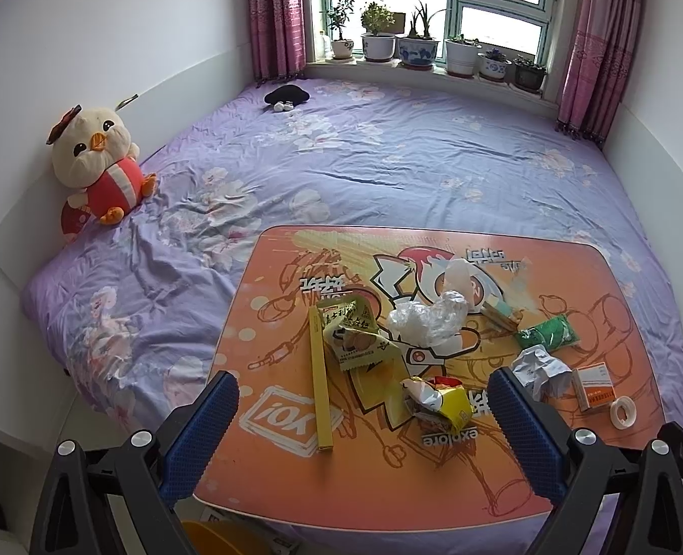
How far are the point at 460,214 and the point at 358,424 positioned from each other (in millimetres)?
733

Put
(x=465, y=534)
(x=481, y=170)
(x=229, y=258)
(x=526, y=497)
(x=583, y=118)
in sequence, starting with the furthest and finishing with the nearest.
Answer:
(x=583, y=118)
(x=481, y=170)
(x=229, y=258)
(x=465, y=534)
(x=526, y=497)

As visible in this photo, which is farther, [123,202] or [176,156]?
[176,156]

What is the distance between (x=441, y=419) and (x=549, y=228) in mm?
836

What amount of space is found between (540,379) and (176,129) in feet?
5.432

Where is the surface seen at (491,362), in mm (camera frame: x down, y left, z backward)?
(91, -159, -293)

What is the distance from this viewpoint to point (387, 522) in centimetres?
20.1

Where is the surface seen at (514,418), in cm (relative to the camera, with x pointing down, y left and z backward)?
(4.7, -5.7, -8.4)

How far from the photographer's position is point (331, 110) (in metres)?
1.352

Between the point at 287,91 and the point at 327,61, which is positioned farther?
the point at 327,61

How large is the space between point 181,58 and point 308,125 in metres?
0.775

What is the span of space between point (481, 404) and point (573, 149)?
1509 mm

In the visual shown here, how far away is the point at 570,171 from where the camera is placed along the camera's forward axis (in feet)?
3.292

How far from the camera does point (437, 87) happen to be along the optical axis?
56.87 inches

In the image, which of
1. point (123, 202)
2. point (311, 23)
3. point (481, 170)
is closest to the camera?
point (123, 202)

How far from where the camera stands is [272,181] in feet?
3.201

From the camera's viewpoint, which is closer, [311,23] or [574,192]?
[574,192]

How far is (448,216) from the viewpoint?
829 mm

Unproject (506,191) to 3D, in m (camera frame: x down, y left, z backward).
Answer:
(-0.301, -0.561, -0.922)

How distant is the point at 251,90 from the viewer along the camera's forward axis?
61.22 inches

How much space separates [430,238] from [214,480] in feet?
1.317

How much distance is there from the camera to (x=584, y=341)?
0.291m

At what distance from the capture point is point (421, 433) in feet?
0.831
